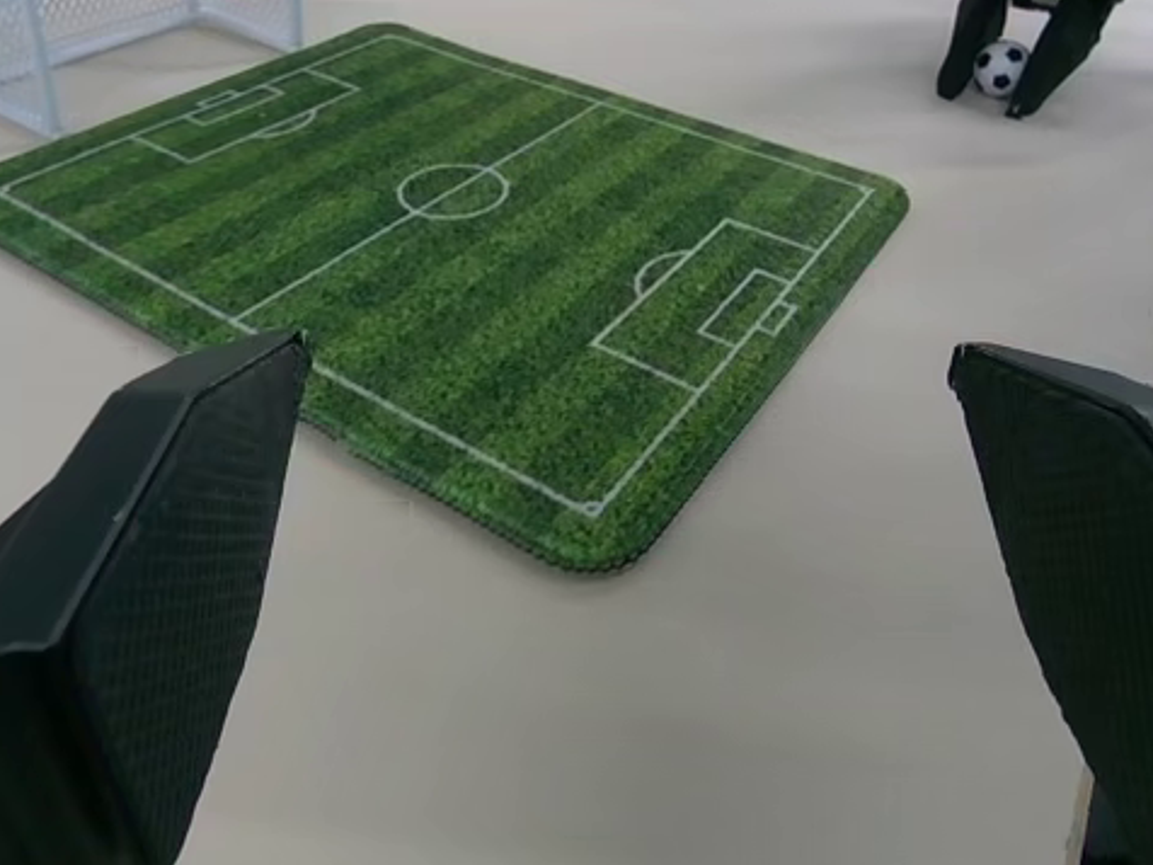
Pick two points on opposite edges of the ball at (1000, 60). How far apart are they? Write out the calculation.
True size ~ 2.4 cm
Edges: (987, 95), (1009, 39)
Size in the image = sqrt((1009 - 987)**2 + (95 - 39)**2) = 60 px
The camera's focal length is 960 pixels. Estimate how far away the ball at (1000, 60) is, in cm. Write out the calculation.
Depth = focal length * true size / size in the image = 960 * 2.4 / 60 = 38.4 cm
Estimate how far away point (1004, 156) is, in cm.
35.1
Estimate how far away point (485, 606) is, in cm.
17.9
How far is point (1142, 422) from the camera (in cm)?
7.2
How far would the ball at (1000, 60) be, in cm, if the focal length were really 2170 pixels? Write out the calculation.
Depth = focal length * true size / size in the image = 2170 * 2.4 / 60 = 86.8 cm
